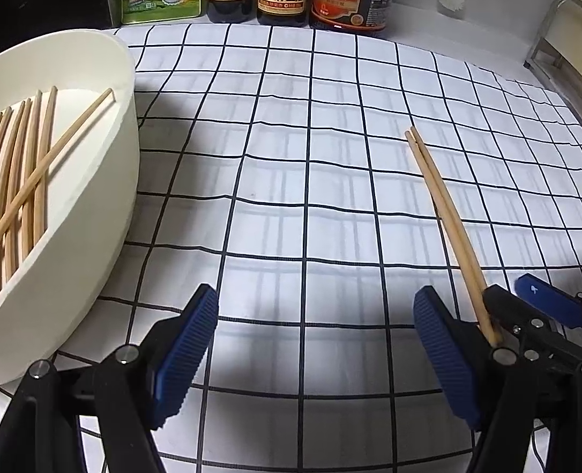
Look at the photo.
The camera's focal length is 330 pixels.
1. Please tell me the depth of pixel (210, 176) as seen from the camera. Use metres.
0.221 m
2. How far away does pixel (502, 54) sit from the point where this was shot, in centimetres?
40.3 cm
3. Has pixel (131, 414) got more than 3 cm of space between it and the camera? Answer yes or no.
yes
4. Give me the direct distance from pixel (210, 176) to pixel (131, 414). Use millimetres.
182 mm
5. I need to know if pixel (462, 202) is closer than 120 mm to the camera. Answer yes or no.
no
